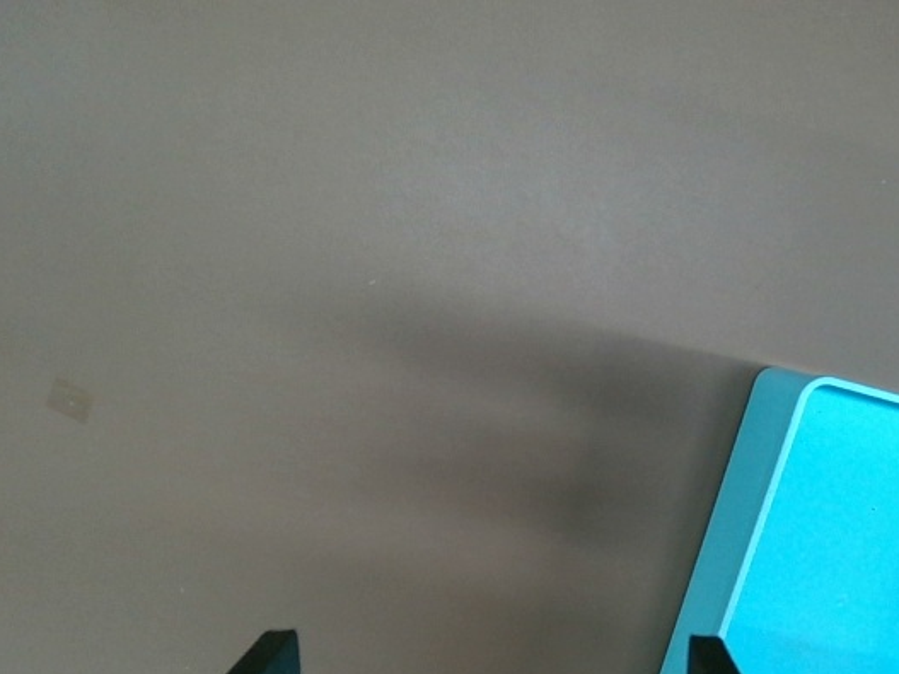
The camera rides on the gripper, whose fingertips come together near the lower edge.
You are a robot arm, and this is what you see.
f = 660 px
In this wrist-cam shot, is the blue box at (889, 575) on the left or the right side of the fingers? Reply in plain English. It's right for the blue box.
Along the gripper's pointing direction, would the blue box lie beyond a 15 centimetres advance? Yes.
